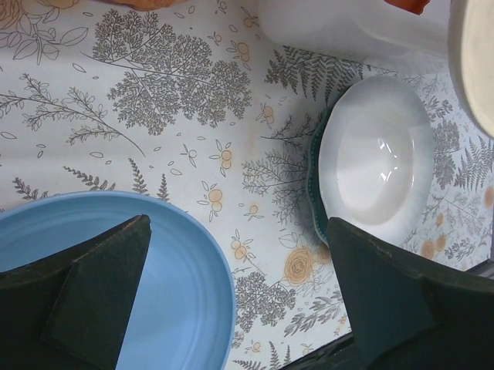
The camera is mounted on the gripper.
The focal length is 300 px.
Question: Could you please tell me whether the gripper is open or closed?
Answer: It is open.

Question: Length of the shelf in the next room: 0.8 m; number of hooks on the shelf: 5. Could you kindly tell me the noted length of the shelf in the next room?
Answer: 0.8 m

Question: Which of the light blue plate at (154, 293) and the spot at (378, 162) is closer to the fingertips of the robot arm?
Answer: the light blue plate

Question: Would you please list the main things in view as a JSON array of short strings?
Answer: ["blue plate", "white bowl", "patterned tablecloth", "white container", "dark gripper fingers"]

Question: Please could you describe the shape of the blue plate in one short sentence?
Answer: The blue plate is round.

